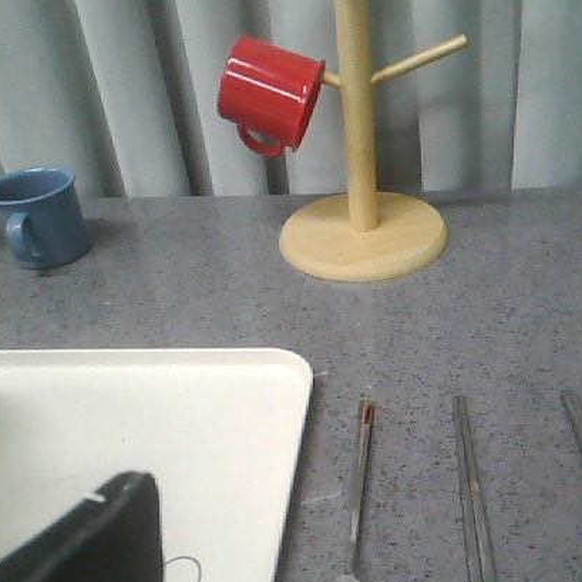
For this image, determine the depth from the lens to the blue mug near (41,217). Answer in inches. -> 23.1in
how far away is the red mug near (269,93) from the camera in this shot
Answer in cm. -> 51.9cm
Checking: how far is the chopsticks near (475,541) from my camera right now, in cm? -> 35.8cm
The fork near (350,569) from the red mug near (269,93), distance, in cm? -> 34.4cm
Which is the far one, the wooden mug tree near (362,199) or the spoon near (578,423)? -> the wooden mug tree
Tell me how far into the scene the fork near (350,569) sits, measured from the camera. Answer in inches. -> 13.7in
